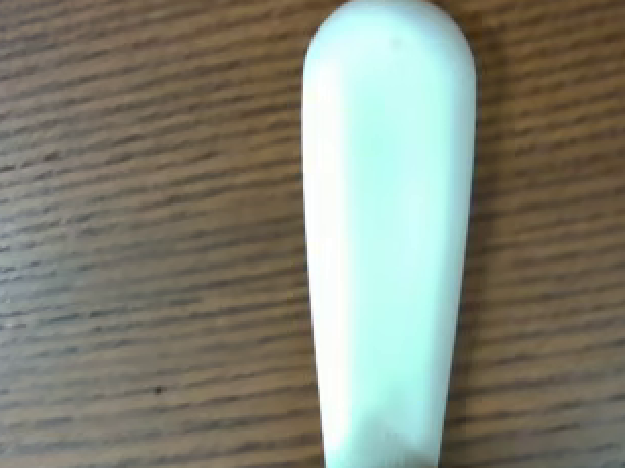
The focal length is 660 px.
How far back from the lens is the spot at column 255, row 385 (mm)? A rough figure will do.
Close to 97 millimetres.
Please report the distance between the lens and the spot at column 349, row 277. [mm] A rough figure will do.
87 millimetres from the camera.
Distance from camera to the spot at column 251, row 145: does it exceed 200 millimetres? (Y/N)
N
What's the distance from my viewpoint to the spot at column 398, row 416 (mm)? A rough figure will do.
Maybe 88 millimetres.
Is the spot at column 147, row 310 less than 200 millimetres away from where the picture was taken? (Y/N)
Y
